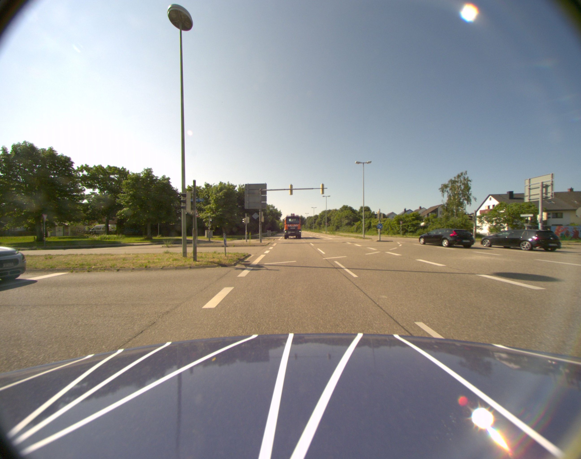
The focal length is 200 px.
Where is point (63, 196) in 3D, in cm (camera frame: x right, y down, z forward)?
(-2878, -439, 2570)

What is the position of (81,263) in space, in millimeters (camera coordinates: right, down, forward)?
(-9809, 1494, 9505)

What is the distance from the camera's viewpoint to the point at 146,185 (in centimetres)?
2660

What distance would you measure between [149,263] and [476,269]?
13.3m

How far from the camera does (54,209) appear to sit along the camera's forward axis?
24.0 metres

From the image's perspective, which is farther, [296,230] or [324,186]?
[296,230]

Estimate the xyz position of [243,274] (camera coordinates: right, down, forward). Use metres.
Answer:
(-1.77, 1.57, 7.59)

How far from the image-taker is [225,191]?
114 feet

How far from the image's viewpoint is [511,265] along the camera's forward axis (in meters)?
8.06

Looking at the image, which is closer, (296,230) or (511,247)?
(511,247)

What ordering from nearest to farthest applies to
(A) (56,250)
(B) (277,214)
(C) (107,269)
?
1. (C) (107,269)
2. (A) (56,250)
3. (B) (277,214)

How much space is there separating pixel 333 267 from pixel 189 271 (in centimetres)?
574

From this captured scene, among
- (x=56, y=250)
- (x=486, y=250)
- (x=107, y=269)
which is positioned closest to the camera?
(x=107, y=269)

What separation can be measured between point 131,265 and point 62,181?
27.0m

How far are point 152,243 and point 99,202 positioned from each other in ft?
78.8

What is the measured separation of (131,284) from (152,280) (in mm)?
550

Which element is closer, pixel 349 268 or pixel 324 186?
pixel 349 268

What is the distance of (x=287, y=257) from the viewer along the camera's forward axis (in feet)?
39.1

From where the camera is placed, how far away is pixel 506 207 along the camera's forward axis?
1225 inches

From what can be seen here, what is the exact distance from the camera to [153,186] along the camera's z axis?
91.9 ft

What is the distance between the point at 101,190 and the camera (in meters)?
40.6

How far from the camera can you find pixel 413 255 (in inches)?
438

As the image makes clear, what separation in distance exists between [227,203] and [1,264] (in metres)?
30.4
